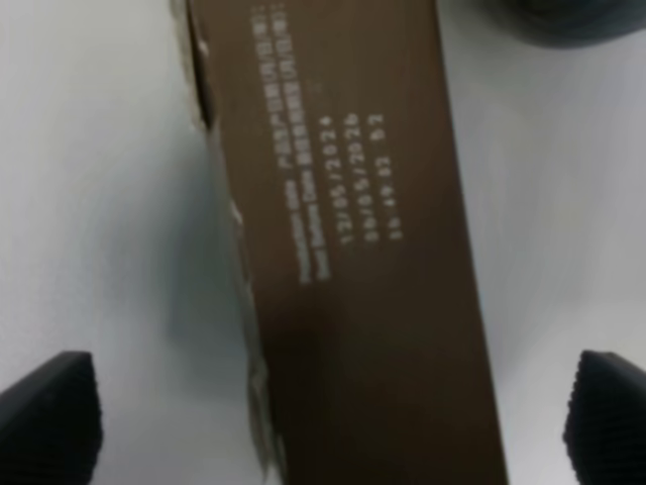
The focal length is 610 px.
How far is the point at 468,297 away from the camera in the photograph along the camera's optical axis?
8.7cm

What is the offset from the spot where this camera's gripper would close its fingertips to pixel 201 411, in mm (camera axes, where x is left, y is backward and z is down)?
(33, -31, 12)

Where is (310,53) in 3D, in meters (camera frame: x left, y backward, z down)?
(0.002, -0.080, -0.024)

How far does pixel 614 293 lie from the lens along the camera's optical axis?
160 millimetres

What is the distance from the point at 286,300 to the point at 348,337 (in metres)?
0.01

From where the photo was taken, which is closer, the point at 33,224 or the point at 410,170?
the point at 410,170

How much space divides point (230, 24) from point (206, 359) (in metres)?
0.09

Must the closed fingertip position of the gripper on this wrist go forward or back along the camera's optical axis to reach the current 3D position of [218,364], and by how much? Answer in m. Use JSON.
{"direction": "forward", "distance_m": 0.030}

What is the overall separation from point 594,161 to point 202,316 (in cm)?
10.4

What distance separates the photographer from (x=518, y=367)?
0.16 m

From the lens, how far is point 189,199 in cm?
14.6

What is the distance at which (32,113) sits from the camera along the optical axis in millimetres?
140

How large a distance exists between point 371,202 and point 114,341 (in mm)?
90

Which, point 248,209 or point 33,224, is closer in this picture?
point 248,209

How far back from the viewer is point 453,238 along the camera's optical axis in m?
0.09

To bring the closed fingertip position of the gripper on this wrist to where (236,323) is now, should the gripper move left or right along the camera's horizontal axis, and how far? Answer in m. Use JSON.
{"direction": "left", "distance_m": 0.024}

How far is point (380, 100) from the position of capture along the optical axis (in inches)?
3.21

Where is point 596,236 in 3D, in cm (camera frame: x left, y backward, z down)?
(-6.9, -15.7, -0.1)

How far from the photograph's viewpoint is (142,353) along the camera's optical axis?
0.15 meters

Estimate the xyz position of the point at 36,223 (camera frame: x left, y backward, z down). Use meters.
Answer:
(0.066, -0.143, -0.004)

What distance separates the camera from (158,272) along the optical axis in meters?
0.15

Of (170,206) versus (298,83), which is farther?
(170,206)

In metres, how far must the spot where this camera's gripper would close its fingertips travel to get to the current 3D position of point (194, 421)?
0.05

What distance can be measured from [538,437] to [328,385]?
99 mm

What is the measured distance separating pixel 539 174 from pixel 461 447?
86 mm
